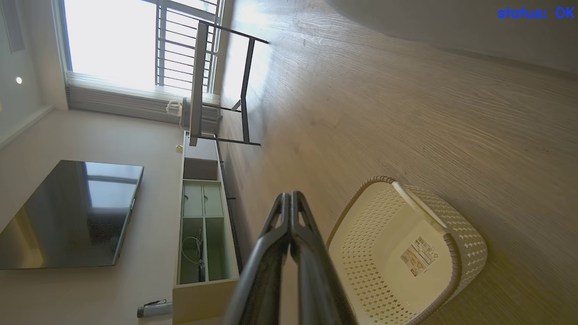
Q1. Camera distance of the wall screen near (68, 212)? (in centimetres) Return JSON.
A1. {"estimate_cm": 154}

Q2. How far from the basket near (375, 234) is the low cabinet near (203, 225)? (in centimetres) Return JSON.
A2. {"estimate_cm": 143}

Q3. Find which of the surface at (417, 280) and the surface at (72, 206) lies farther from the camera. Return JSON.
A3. {"estimate": "surface at (72, 206)"}

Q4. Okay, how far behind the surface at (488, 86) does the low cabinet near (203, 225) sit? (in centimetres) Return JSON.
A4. {"estimate_cm": 124}

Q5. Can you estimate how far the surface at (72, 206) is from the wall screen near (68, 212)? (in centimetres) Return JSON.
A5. {"estimate_cm": 6}

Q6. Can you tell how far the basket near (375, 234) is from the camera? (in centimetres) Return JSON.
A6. {"estimate_cm": 49}

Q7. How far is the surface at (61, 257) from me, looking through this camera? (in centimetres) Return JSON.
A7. {"estimate_cm": 129}

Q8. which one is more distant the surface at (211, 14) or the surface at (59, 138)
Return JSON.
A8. {"estimate": "surface at (211, 14)"}

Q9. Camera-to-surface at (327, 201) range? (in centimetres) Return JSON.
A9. {"estimate_cm": 81}

